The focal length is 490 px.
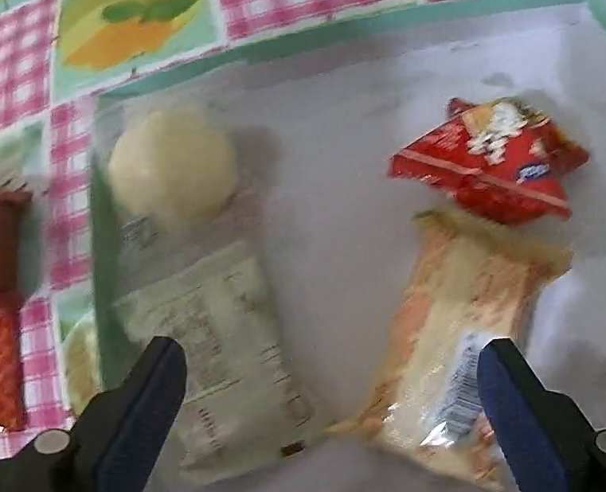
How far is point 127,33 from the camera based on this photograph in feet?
0.927

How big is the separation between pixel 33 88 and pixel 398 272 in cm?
25.9

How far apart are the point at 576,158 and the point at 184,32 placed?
234 mm

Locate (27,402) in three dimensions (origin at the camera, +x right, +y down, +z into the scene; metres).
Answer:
(-0.137, 0.079, 0.208)

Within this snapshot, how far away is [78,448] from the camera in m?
0.074

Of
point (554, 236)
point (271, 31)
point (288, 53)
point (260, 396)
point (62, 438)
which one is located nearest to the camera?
point (62, 438)

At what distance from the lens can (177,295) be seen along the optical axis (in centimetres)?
19.8

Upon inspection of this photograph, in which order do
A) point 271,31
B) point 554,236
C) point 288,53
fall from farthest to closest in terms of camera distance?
point 271,31 → point 288,53 → point 554,236

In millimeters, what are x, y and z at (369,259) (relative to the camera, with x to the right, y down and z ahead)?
(28, 6, 210)

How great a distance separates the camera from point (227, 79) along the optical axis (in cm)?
24.2

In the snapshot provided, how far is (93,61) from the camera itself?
0.279 metres

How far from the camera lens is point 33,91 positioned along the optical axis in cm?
27.8

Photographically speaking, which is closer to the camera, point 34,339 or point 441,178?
point 441,178

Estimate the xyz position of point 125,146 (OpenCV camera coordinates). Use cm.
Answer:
(-7.9, -4.3, 20.5)

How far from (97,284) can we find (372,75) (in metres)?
0.171

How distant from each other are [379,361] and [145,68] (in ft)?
0.700

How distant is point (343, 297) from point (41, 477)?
0.154 metres

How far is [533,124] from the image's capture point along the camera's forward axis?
0.587 ft

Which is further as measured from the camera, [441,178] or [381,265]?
[381,265]

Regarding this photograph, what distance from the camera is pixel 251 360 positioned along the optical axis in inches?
7.16

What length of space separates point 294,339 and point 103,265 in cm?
8.7

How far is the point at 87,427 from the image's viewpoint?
7.9cm

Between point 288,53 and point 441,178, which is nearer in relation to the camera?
point 441,178
